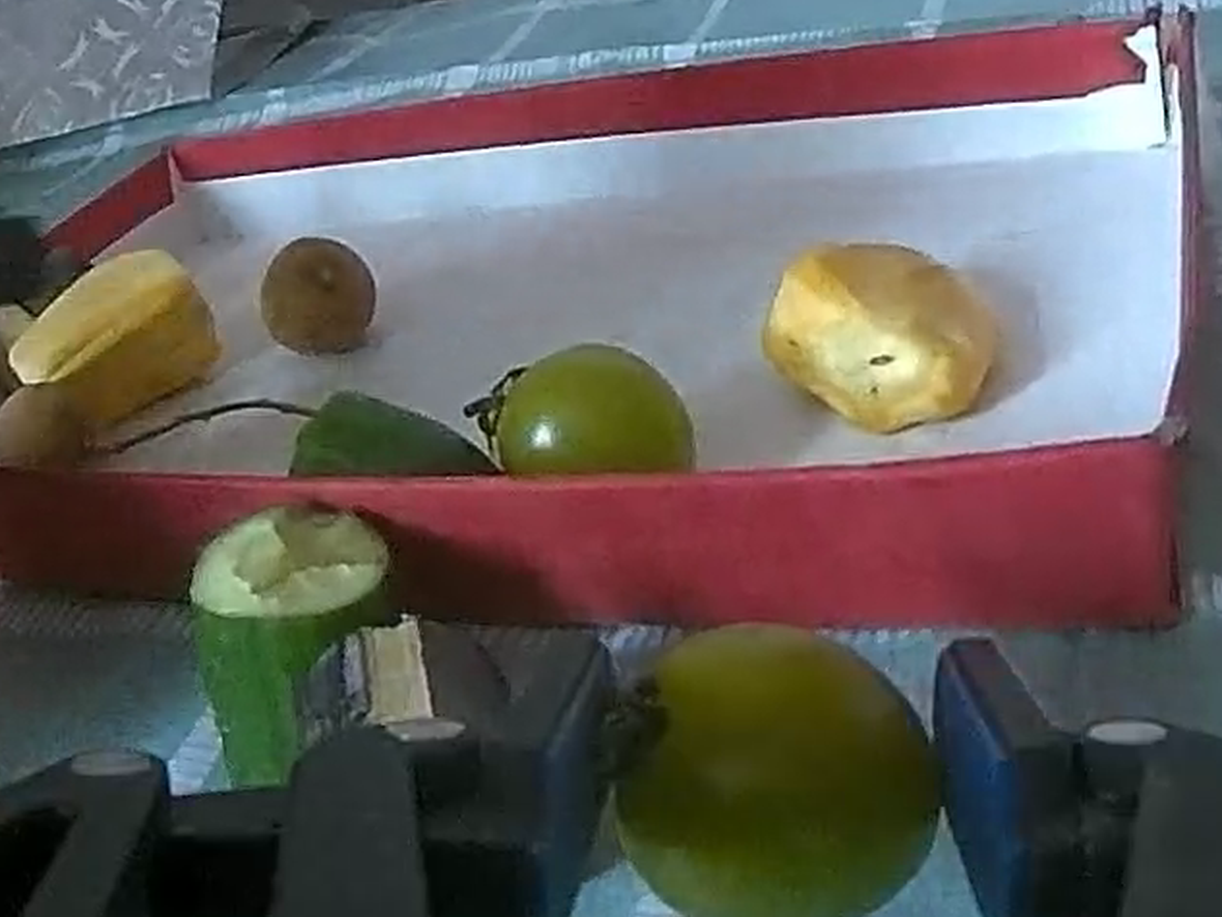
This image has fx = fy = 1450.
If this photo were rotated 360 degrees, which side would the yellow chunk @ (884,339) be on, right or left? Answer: right
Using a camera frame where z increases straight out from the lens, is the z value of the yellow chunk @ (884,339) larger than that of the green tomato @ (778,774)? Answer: yes
